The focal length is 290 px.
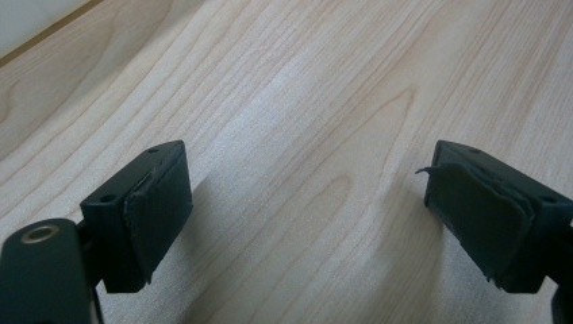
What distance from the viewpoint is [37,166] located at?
10.6 centimetres

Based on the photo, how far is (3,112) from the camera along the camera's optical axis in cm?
11.6

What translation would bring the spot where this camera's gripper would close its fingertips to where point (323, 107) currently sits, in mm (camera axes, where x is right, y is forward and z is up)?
(5, 5, 24)

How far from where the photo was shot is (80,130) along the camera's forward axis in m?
0.112

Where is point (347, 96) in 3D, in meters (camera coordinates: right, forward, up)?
(0.025, 0.119, 0.027)

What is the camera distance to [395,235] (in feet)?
0.316

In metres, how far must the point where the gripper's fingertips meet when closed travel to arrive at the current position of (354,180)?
0.017

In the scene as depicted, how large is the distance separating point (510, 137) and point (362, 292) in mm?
82

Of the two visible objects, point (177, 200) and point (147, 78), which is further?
point (147, 78)

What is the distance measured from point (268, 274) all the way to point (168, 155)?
0.154 ft

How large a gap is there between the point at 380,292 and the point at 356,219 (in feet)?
0.076

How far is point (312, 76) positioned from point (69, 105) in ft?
0.326

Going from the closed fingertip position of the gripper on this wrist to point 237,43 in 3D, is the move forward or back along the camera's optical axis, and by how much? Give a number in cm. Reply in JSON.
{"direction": "forward", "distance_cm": 1.9}

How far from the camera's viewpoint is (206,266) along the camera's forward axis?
0.092 m

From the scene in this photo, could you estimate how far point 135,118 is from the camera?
0.115 m

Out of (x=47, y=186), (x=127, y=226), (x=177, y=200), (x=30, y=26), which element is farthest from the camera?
(x=30, y=26)

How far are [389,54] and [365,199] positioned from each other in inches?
2.68

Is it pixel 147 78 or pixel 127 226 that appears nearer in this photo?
pixel 127 226

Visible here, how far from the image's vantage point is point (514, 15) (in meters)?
0.138

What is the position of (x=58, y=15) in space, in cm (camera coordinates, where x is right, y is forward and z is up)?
(-10.3, 13.1, 6.6)

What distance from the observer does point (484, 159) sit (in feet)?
0.243

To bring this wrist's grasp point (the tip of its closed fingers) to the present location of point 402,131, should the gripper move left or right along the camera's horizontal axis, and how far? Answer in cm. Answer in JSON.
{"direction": "right", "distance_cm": 3.4}

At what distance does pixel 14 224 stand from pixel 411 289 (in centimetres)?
13.1

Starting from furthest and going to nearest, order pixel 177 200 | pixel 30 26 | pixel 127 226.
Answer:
pixel 30 26 → pixel 177 200 → pixel 127 226

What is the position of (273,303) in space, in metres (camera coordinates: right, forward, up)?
(-0.004, 0.088, -0.043)

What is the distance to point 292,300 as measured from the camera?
0.290 feet

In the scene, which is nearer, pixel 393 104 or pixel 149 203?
pixel 149 203
